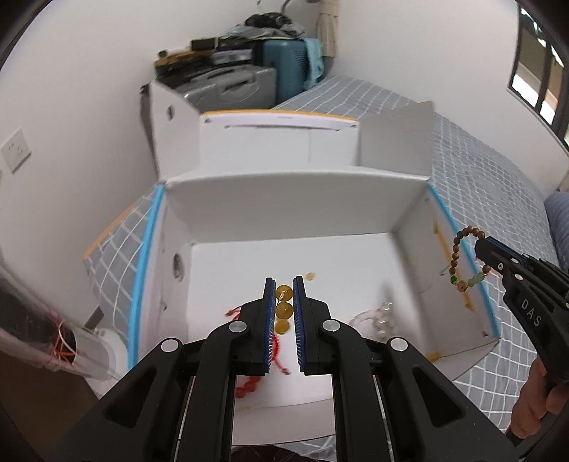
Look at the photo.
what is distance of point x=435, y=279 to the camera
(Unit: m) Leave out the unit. 0.240
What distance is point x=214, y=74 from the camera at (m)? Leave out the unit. 0.530
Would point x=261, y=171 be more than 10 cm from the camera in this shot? yep
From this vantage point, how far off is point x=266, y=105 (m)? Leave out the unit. 0.723
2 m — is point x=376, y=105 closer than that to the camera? yep
